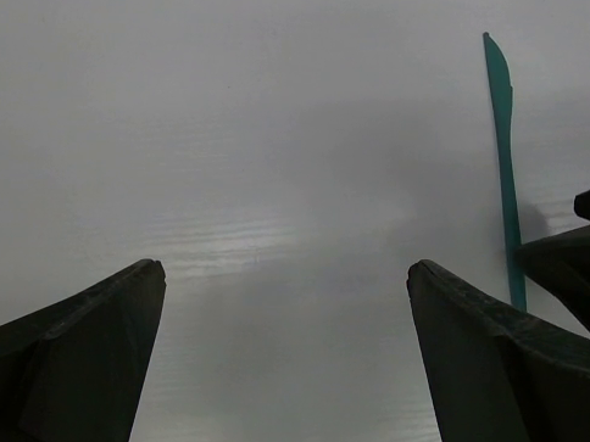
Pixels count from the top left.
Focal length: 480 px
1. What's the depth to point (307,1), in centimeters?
28.2 cm
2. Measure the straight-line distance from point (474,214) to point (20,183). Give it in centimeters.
25.4 cm
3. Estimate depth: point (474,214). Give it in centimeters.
27.6 cm
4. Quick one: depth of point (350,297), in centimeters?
26.5 cm
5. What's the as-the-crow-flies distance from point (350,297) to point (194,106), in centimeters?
13.9 cm
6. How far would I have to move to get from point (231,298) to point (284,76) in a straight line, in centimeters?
13.1 cm
